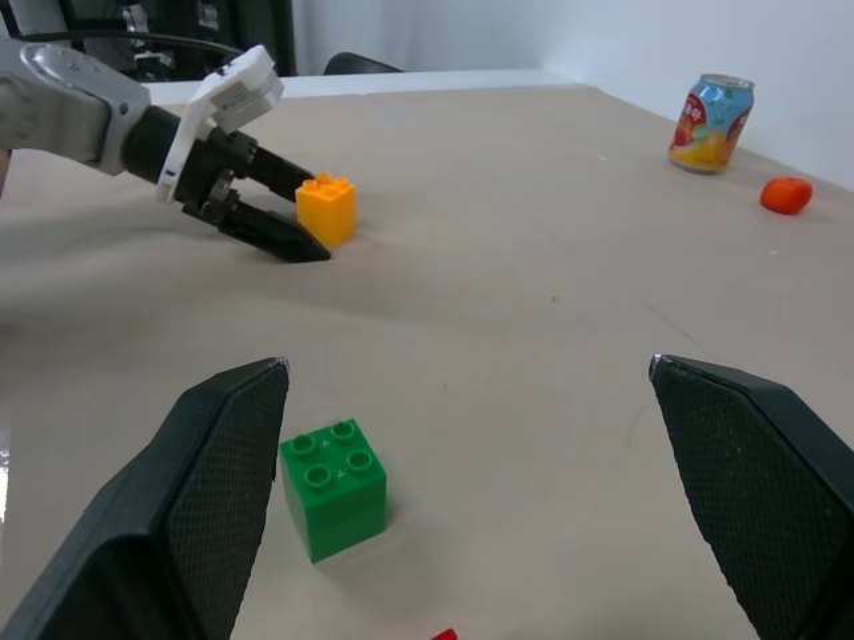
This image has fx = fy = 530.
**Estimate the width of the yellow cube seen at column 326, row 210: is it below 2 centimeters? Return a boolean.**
False

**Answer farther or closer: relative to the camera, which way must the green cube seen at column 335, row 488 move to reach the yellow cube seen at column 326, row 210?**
Farther

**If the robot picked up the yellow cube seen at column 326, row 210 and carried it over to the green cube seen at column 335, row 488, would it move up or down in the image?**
Down

